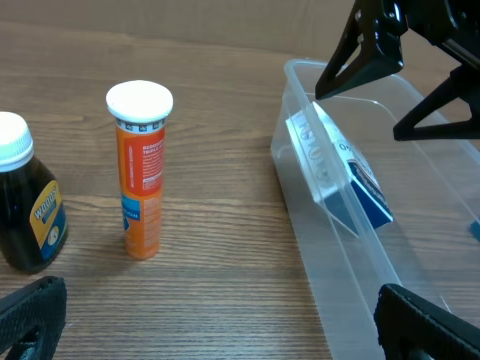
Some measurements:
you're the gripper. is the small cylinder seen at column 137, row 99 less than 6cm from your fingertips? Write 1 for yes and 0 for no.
0

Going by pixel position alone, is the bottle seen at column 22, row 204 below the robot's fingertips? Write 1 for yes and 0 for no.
0

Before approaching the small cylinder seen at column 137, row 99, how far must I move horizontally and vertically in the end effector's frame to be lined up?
left by 0.042m and up by 0.037m

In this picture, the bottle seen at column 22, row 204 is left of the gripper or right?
left

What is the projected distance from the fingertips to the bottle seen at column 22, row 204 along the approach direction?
0.094m

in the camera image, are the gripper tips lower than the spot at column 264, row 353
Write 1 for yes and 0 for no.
0

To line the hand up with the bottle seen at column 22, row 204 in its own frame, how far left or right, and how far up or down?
left by 0.117m and down by 0.024m

